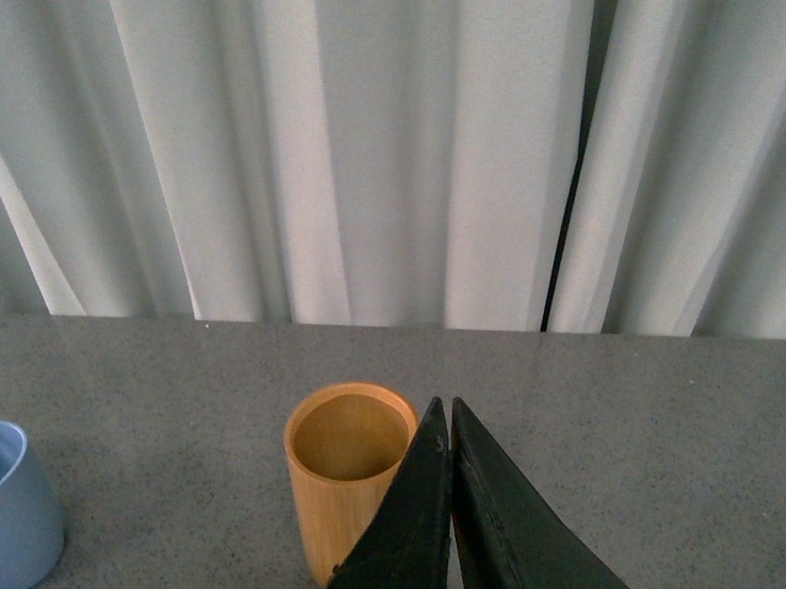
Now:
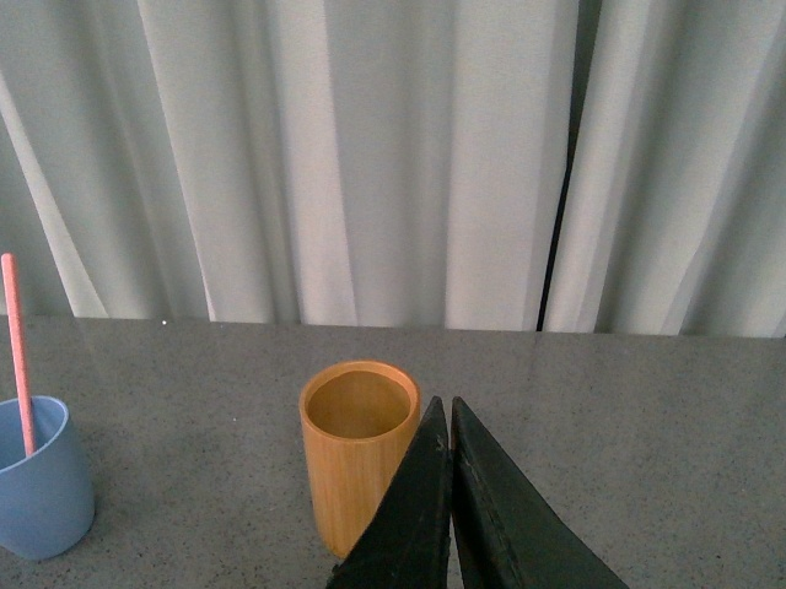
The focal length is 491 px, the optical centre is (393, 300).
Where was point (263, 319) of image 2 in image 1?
[251, 318]
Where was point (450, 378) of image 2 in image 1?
[449, 384]
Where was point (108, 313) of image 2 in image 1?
[86, 310]
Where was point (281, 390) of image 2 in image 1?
[270, 399]
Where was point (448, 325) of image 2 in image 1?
[448, 325]
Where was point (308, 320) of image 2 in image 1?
[300, 319]
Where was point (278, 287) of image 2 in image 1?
[267, 284]
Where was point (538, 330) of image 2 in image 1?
[543, 331]
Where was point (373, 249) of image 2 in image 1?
[368, 246]
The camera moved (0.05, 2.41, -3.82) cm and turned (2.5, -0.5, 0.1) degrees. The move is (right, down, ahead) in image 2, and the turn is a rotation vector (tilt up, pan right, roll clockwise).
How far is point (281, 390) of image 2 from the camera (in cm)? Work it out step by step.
Same point in image 1: (270, 399)
Lens distortion: small
Corrected for the turn = (270, 399) rotated by (-2.5, 0.5, -0.1) degrees = (274, 421)
Disparity in y = 421 - 390 = 31 px
Pixels from centre = 421 - 300 = 121 px
Depth = (focal length * move down - pixels from centre * move ahead) / disparity = (491 * 2.41 - 121 * (-3.82)) / 31 = (1183.31 - (-462.22)) / 31 = 1645.53 / 31 = 53.1 cm
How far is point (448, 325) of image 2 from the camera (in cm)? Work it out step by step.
Same point in image 1: (448, 325)
Lens distortion: small
Corrected for the turn = (448, 325) rotated by (-2.5, 0.5, -0.1) degrees = (453, 346)
Disparity in y = 346 - 325 = 21 px
Pixels from centre = 346 - 300 = 46 px
Depth = (focal length * move down - pixels from centre * move ahead) / disparity = (491 * 2.41 - 46 * (-3.82)) / 21 = (1183.31 - (-175.72)) / 21 = 1359.03 / 21 = 64.7 cm
